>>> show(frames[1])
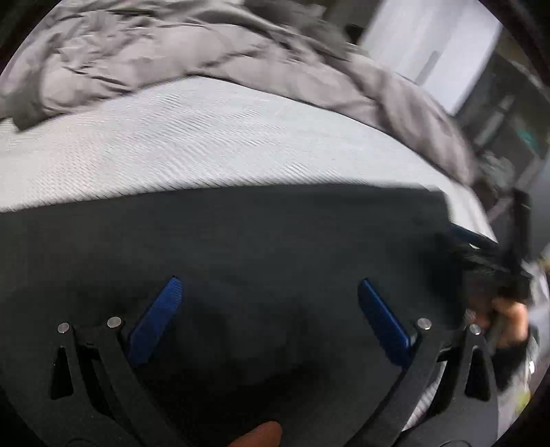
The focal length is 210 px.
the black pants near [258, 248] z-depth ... 18.2 cm.
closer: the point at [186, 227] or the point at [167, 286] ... The point at [167, 286].
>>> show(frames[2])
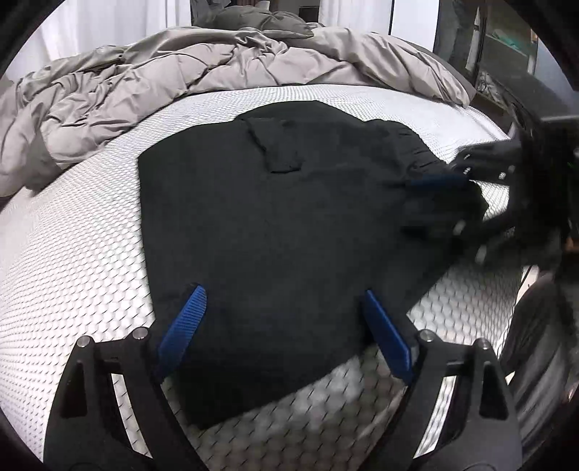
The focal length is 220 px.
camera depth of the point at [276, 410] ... 9.1 cm.
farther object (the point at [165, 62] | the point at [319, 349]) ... The point at [165, 62].
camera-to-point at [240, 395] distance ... 9.9 cm.
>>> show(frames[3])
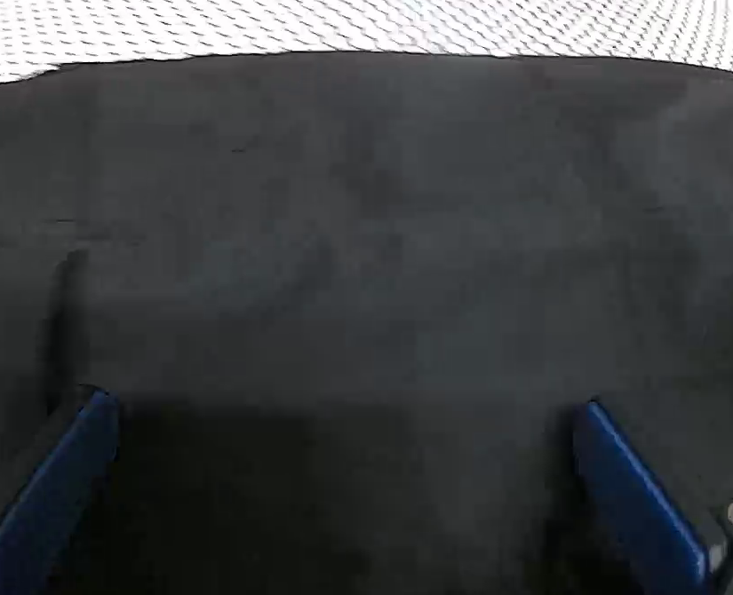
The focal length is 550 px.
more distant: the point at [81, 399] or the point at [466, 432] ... The point at [466, 432].
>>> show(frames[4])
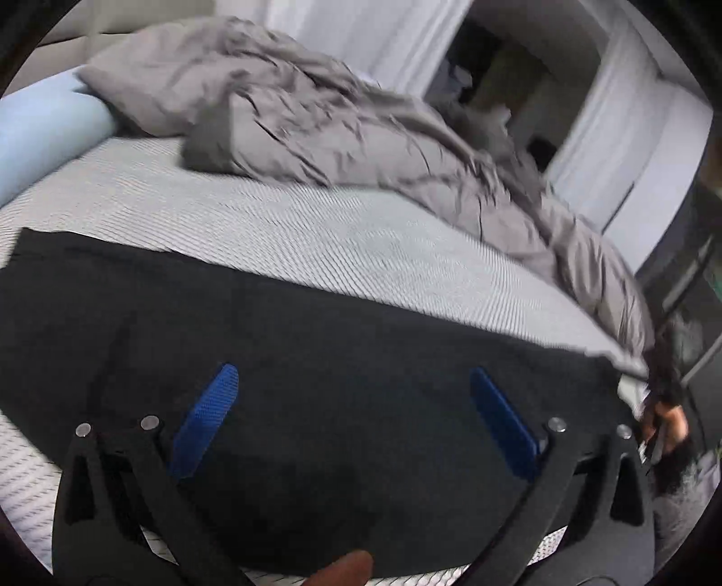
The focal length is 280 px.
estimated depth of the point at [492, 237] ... 67.3 cm.
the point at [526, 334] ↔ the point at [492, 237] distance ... 33.8 cm.
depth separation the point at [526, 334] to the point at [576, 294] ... 25.4 cm.
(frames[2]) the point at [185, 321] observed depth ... 8.4 cm.
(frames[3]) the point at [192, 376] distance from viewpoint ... 12.6 cm.
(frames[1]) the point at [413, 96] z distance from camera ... 38.7 cm.
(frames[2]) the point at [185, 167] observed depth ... 19.1 cm.
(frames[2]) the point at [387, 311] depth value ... 8.7 cm.
